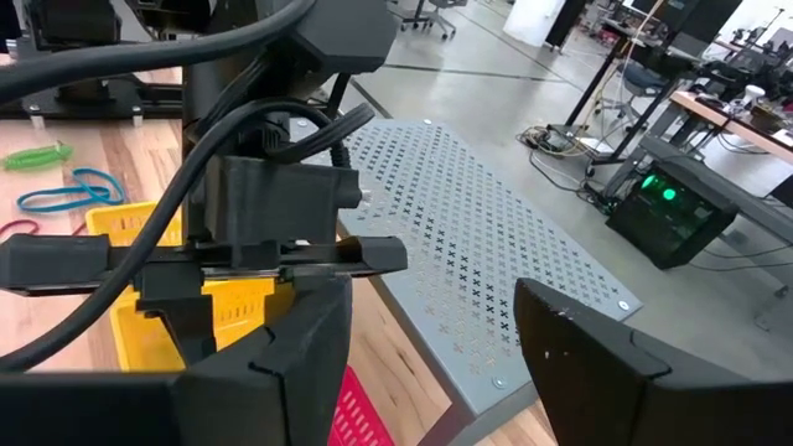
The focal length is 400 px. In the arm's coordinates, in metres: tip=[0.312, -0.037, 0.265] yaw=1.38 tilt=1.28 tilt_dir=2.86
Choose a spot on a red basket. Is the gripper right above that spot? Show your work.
Red basket: at (367, 428)
Where the gripper would land: below the picture
Offset right in the picture ≈ 0.038 m
Offset up in the picture ≈ 0.076 m
Picture right, in the arm's axes = (cos(yaw), sin(yaw)) = (cos(1.38), sin(1.38)) = (0.190, 0.982)
Picture up, in the arm's axes = (-sin(yaw), cos(yaw)) = (-0.982, 0.190)
Move = offset right · picture right + offset up · picture up = 0.038 · (0.190, 0.982) + 0.076 · (-0.982, 0.190) = (-0.067, 0.052) m
New position = tip + move = (0.312, -0.037) + (-0.067, 0.052) = (0.245, 0.015) m
Distance to move = √((-0.067)² + 0.052²) = 0.085 m
Lined up (within 0.02 m)? 0.085 ≥ 0.02, so no
